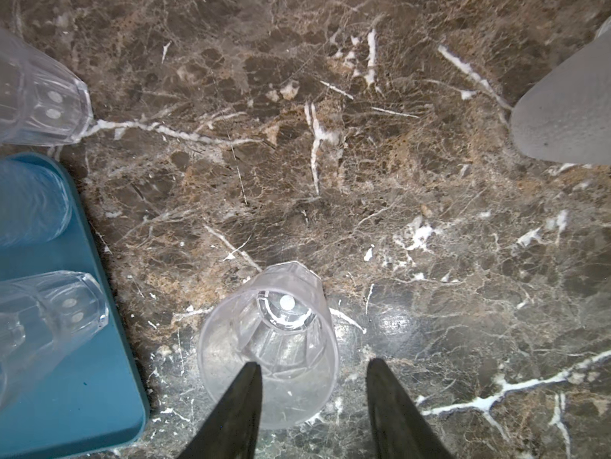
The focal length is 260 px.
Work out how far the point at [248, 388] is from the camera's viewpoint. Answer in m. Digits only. 0.080
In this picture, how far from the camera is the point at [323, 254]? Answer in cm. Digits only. 23.0
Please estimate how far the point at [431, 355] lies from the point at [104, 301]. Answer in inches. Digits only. 12.0
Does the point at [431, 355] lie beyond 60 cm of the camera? No
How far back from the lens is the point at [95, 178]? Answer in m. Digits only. 0.241
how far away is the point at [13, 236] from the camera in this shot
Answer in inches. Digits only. 8.0
